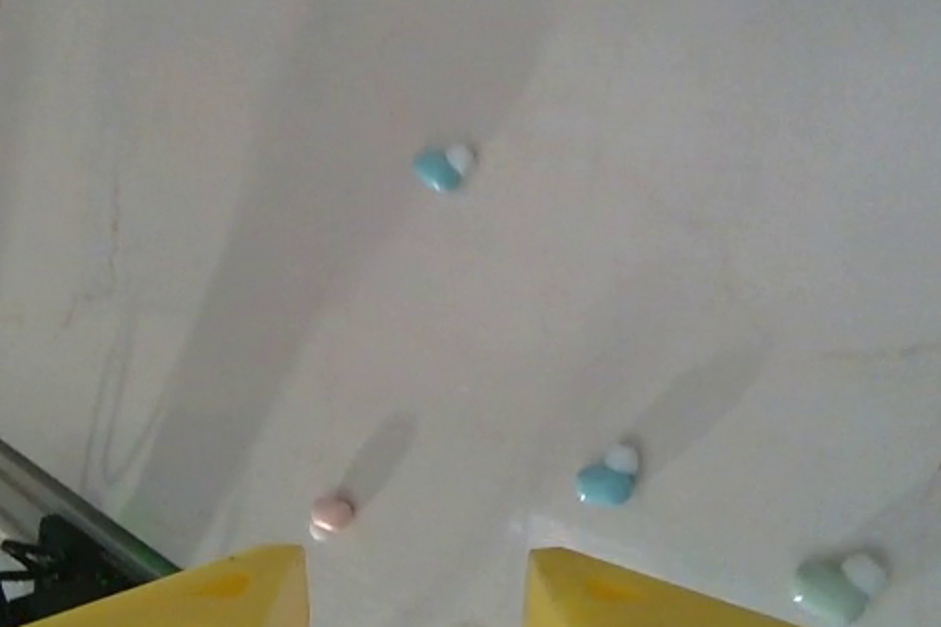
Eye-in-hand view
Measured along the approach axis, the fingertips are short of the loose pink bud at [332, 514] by 22cm.
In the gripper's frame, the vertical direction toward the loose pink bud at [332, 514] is down.
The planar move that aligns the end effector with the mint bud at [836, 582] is 14cm to the right and 12cm down.
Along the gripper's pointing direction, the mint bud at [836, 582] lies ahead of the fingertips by 12cm.
